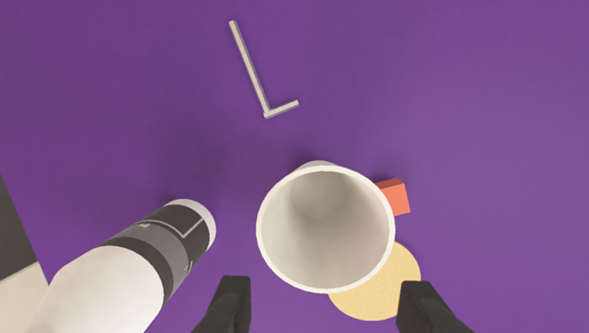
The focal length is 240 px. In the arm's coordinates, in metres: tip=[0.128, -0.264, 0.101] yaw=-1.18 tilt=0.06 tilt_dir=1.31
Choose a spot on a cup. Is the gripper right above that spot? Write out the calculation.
Cup: pixel (325, 228)
Where the gripper would land: (315, 189)
Error right in the image ~ 0.009 m
Error up in the image ~ -0.030 m
Image right, in the arm's axes = (cos(yaw), sin(yaw)) = (cos(-1.18), sin(-1.18)) = (0.381, -0.925)
Image up, in the arm's axes = (-sin(yaw), cos(yaw)) = (0.925, 0.381)
Move = error right * image right + error up * image up = 0.009 * (0.381, -0.925) + (-0.030) * (0.925, 0.381) = (-0.024, -0.020) m
New position = tip + move = (0.128, -0.264) + (-0.024, -0.020) = (0.104, -0.284) m
Distance to move = sqrt((-0.024)**2 + (-0.020)**2) = 0.031 m
Lined up (within 0.02 m)? 0.031 >= 0.02, so no
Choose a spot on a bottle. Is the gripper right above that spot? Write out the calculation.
Bottle: pixel (127, 274)
Where the gripper would land: (315, 189)
Error right in the image ~ -0.109 m
Error up in the image ~ -0.025 m
Image right, in the arm's axes = (cos(yaw), sin(yaw)) = (cos(-1.18), sin(-1.18)) = (0.381, -0.925)
Image up, in the arm's axes = (-sin(yaw), cos(yaw)) = (0.925, 0.381)
Move = error right * image right + error up * image up = -0.109 * (0.381, -0.925) + (-0.025) * (0.925, 0.381) = (-0.065, 0.091) m
New position = tip + move = (0.128, -0.264) + (-0.065, 0.091) = (0.063, -0.173) m
Distance to move = sqrt((-0.065)**2 + 0.091**2) = 0.112 m
Lined up (within 0.02 m)? 0.112 >= 0.02, so no
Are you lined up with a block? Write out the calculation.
Block: pixel (394, 195)
Where the gripper would land: (315, 189)
Error right in the image ~ 0.067 m
Error up in the image ~ 0.002 m
Image right, in the arm's axes = (cos(yaw), sin(yaw)) = (cos(-1.18), sin(-1.18)) = (0.381, -0.925)
Image up, in the arm's axes = (-sin(yaw), cos(yaw)) = (0.925, 0.381)
Move = error right * image right + error up * image up = 0.067 * (0.381, -0.925) + 0.002 * (0.925, 0.381) = (0.027, -0.061) m
New position = tip + move = (0.128, -0.264) + (0.027, -0.061) = (0.155, -0.325) m
Distance to move = sqrt(0.027**2 + (-0.061)**2) = 0.067 m
Lined up (within 0.02 m)? 0.067 >= 0.02, so no
